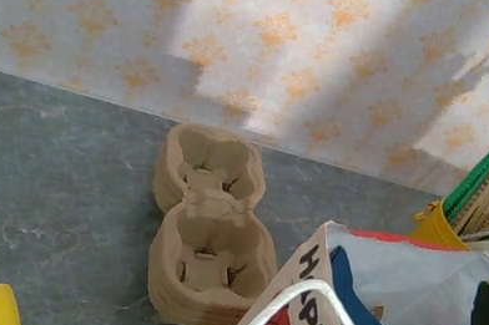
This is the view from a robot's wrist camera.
What's the distance from the claw tips to the brown moulded-pulp two-cup carrier at (212, 264)?
[A] 54.4 centimetres [B] 38.8 centimetres [C] 76.1 centimetres
=> B
